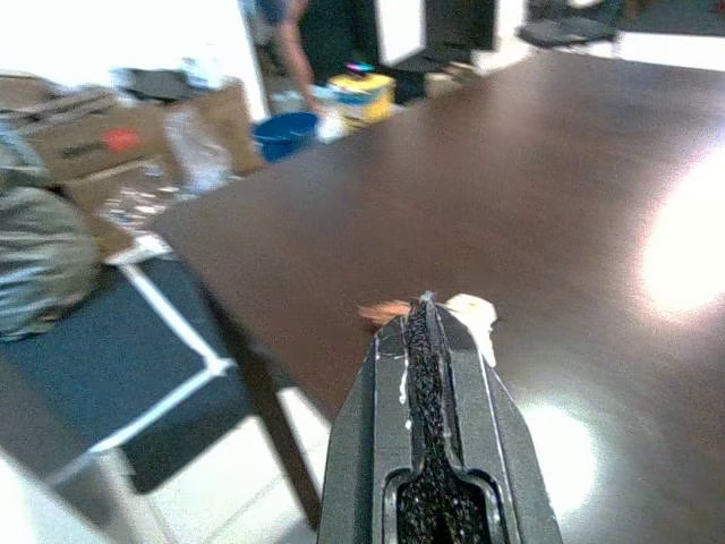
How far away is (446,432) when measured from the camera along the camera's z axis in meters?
0.070

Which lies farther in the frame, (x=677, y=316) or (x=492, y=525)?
(x=677, y=316)

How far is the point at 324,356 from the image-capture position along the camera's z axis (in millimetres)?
285

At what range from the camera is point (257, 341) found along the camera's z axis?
306 millimetres

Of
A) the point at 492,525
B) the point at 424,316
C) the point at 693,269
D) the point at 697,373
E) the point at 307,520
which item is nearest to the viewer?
the point at 492,525

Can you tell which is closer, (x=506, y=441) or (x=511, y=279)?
(x=506, y=441)

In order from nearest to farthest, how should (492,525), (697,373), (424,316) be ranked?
(492,525) → (424,316) → (697,373)

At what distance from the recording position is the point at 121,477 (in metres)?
0.950

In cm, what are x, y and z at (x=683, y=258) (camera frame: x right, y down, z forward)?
(22.3, -0.7, 32.3)

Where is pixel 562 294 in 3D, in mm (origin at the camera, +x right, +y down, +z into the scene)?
(132, 17, 310)

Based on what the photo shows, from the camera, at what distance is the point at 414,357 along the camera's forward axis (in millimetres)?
85

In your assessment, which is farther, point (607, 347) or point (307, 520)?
point (307, 520)

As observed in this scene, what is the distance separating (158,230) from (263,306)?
18.4 centimetres

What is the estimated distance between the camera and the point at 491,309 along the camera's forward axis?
301 mm

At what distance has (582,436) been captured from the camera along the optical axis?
227mm

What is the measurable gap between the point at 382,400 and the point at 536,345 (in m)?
0.225

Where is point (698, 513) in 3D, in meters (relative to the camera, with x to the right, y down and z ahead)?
(0.140, 0.103, 0.194)

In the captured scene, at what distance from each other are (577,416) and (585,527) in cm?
5.6

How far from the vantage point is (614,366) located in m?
0.258

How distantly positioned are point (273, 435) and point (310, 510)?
0.213 metres

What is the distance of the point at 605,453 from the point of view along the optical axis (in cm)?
21.9

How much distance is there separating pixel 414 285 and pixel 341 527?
0.276 m
